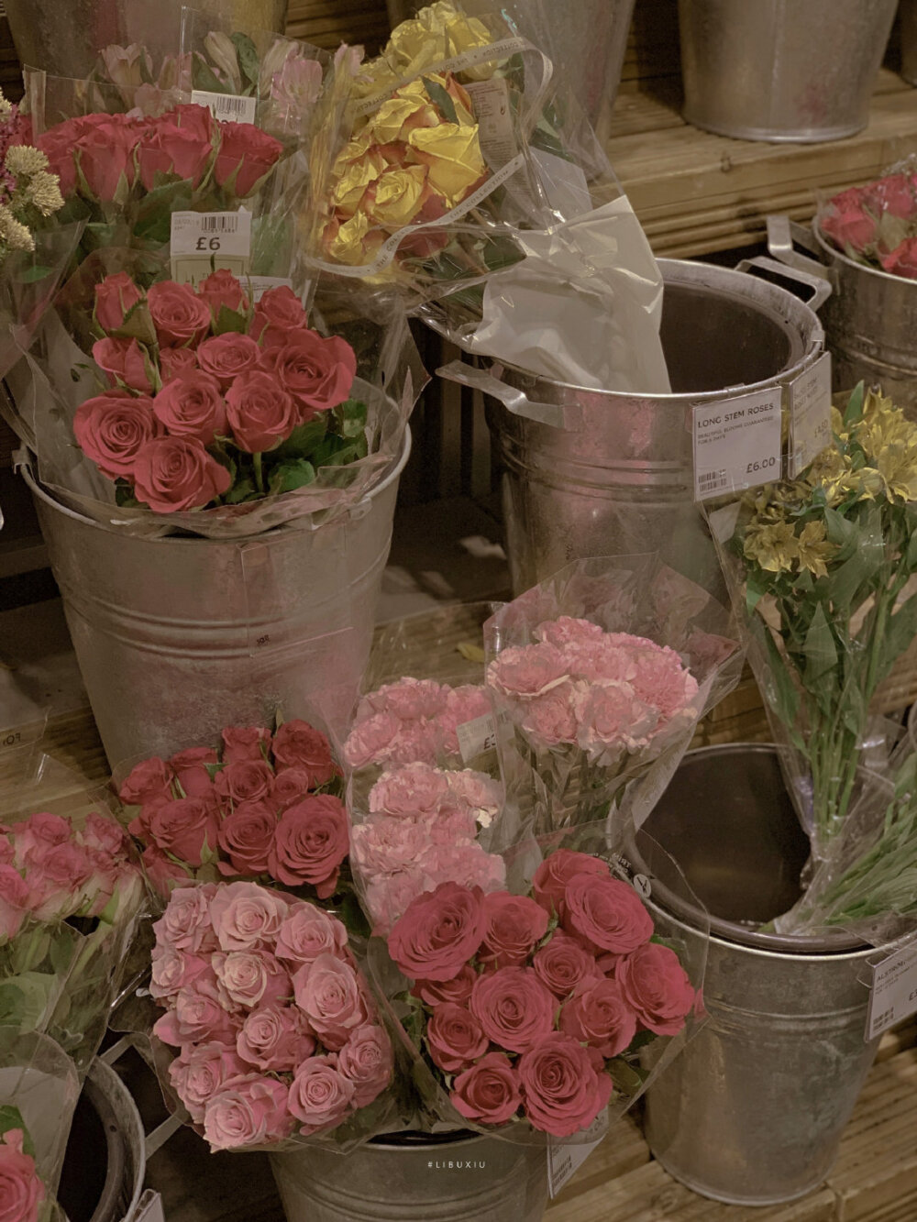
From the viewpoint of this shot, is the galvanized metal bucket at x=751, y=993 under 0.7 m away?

Nope.

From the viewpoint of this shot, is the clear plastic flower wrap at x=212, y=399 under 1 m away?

Nope.

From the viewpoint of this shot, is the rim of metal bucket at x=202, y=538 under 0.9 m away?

Nope.

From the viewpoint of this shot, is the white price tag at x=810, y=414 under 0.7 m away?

Nope.

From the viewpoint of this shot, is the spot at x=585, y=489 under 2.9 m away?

Yep.

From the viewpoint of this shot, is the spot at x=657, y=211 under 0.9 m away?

Nope.

